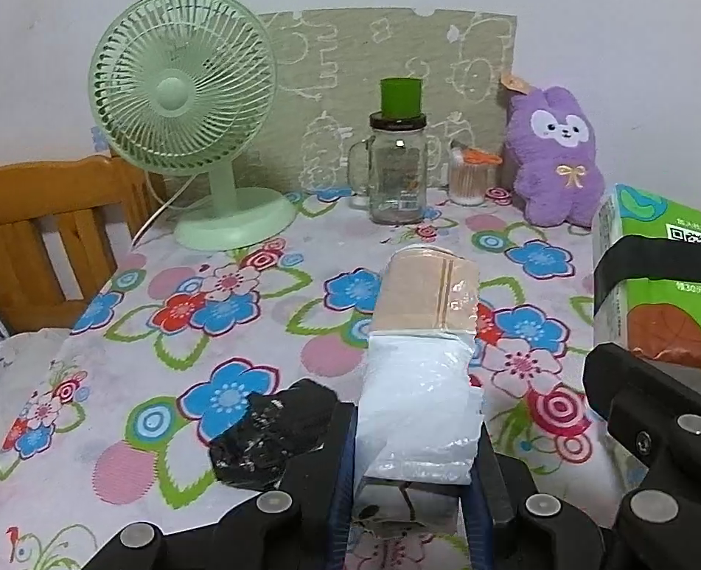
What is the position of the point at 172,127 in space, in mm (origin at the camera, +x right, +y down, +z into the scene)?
(-189, -163, 431)

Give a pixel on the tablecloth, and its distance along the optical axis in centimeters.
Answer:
[222, 301], 46.1 centimeters

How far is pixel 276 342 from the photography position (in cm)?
40.0

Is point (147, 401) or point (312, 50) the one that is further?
point (312, 50)

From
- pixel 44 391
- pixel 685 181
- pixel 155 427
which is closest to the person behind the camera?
pixel 155 427

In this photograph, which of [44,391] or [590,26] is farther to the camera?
[590,26]

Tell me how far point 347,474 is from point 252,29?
1.450 feet

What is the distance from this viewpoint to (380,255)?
52.0 centimetres

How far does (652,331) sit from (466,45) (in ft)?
2.007

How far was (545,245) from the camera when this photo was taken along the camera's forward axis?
1.718ft

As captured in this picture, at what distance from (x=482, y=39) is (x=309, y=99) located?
270 mm

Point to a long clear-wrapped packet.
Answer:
(421, 368)

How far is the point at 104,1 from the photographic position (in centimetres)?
52.8

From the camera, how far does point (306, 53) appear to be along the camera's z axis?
596 mm

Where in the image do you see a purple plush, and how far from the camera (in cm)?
(553, 154), 54.7 cm

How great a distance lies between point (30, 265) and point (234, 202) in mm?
514

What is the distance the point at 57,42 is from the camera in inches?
21.78

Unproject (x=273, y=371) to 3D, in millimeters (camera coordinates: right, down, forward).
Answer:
(-64, 71, 368)

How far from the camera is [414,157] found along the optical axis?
54.0cm

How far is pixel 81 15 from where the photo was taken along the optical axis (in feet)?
1.759
